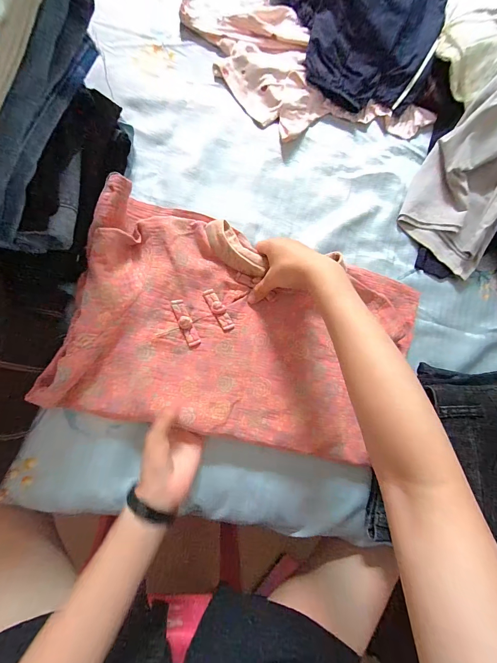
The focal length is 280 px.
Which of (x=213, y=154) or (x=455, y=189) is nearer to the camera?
(x=213, y=154)

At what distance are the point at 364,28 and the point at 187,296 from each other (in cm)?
51.0

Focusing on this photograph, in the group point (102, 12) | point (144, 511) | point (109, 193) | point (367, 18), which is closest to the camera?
point (144, 511)

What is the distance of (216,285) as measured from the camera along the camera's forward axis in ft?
1.289

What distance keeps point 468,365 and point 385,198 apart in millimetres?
312

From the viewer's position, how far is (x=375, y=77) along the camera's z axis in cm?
46.8

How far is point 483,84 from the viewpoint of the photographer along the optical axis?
0.462m

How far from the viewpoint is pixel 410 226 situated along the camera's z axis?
0.479 m

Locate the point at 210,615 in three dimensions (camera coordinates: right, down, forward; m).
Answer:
(-0.057, 0.428, 0.428)

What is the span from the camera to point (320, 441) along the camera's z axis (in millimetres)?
390

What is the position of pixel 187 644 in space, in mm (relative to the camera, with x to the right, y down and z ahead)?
(-85, 438, 397)

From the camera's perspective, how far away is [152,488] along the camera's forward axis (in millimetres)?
306

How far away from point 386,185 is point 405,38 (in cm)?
25.0

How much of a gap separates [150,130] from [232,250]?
0.705 feet

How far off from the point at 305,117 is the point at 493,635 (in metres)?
0.597

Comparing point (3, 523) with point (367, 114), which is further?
point (367, 114)

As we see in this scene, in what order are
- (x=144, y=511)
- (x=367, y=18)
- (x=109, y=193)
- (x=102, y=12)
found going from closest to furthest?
(x=144, y=511) < (x=109, y=193) < (x=102, y=12) < (x=367, y=18)

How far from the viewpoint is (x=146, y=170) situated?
1.307 ft

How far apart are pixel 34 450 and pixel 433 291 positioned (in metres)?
0.621

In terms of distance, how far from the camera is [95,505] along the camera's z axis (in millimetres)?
366

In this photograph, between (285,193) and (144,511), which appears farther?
(285,193)

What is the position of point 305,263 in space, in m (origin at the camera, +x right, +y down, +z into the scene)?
(0.064, -0.076, 0.316)

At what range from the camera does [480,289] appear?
1.649ft
